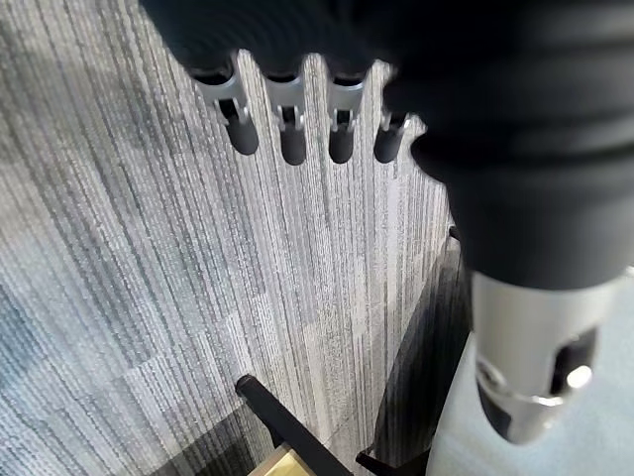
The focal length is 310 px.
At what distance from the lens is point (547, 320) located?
6.0cm

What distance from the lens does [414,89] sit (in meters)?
0.056

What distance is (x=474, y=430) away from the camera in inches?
21.97

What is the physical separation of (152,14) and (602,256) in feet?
0.329

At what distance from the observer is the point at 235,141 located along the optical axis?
15.3 centimetres

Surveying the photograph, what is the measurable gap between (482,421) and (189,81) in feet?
2.161

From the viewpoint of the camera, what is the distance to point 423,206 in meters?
0.632

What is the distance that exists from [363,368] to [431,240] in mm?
317

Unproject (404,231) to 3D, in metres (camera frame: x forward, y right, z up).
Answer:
(0.607, 0.160, 0.048)

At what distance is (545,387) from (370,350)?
59.6 centimetres

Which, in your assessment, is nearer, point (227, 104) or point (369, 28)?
point (369, 28)

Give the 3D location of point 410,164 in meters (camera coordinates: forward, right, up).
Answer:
(0.562, 0.159, 0.166)

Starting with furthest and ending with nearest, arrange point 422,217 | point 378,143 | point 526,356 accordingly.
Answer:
point 422,217
point 378,143
point 526,356

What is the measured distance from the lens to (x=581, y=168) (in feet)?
0.152

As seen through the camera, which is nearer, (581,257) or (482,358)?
(581,257)

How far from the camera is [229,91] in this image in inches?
4.36

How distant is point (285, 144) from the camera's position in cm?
16.3

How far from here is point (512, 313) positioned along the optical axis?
0.206ft

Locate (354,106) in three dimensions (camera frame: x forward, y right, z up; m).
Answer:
(0.139, 0.014, 0.067)

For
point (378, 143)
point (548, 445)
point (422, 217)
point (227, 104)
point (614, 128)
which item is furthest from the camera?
point (422, 217)

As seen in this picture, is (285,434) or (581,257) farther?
(285,434)

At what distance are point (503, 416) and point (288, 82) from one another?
12.3 cm

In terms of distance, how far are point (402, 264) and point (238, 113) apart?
1.796 ft
